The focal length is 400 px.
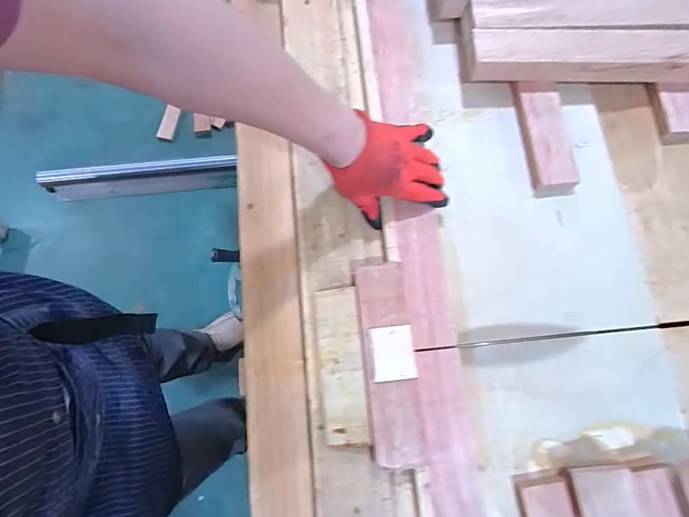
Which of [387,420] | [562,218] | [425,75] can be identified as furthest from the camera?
[425,75]

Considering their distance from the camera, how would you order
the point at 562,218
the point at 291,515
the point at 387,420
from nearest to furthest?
the point at 387,420 < the point at 291,515 < the point at 562,218

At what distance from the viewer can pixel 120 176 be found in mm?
667

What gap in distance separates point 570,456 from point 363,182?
0.414m

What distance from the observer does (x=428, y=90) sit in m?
0.603

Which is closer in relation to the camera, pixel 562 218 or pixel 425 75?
pixel 562 218

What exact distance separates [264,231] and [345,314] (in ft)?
0.572

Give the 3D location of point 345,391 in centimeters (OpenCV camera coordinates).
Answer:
(0.1, 15.2, 45.8)

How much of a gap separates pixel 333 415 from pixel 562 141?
0.482 meters

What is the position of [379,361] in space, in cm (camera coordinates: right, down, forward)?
(3.9, 11.5, 44.7)

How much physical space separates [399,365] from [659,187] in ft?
1.520

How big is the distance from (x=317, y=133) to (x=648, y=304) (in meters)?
0.488

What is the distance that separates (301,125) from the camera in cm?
35.8

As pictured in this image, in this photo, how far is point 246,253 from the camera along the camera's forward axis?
1.810 feet

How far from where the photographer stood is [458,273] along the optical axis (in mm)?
544

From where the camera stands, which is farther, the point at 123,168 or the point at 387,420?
the point at 123,168

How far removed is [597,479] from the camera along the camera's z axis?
1.428ft

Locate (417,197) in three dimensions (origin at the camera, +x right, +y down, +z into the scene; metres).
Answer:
(0.091, -0.077, 0.499)

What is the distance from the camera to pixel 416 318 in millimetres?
489

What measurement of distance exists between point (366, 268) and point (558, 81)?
1.352 feet

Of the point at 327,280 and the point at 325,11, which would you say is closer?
the point at 327,280

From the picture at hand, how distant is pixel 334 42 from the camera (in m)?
0.588

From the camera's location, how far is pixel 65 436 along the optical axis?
15.61 inches
